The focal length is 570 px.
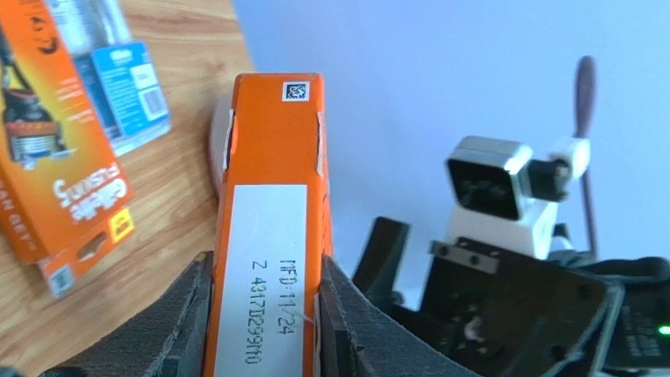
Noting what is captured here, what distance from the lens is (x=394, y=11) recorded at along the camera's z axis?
74.5 cm

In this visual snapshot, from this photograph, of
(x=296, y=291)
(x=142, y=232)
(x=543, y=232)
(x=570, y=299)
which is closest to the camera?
(x=296, y=291)

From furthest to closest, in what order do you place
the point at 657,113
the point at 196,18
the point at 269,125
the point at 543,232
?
the point at 657,113
the point at 196,18
the point at 543,232
the point at 269,125

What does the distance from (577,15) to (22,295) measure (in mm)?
662

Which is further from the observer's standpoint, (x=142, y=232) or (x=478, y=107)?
(x=478, y=107)

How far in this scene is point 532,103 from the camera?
0.741 metres

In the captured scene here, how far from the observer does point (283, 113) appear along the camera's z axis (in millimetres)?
148

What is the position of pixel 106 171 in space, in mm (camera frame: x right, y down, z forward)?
(-160, -12, 385)

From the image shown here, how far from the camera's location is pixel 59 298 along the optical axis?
34.4 cm

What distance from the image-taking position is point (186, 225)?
1.653 feet

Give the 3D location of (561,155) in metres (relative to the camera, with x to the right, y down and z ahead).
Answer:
(0.120, -0.018, 0.323)

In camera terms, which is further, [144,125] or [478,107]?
[478,107]

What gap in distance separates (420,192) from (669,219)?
298 millimetres

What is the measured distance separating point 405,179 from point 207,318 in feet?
2.309

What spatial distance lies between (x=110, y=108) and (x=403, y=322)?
26.2 cm

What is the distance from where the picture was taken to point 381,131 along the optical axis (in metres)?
0.791

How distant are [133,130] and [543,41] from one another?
51.5cm

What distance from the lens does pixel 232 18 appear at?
28.70 inches

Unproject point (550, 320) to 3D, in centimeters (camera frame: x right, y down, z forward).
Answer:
(10.2, 6.3, 28.5)

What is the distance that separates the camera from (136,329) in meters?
0.090

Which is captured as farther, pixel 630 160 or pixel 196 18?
pixel 630 160

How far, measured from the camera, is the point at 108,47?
16.67 inches

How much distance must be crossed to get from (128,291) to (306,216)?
0.324 meters
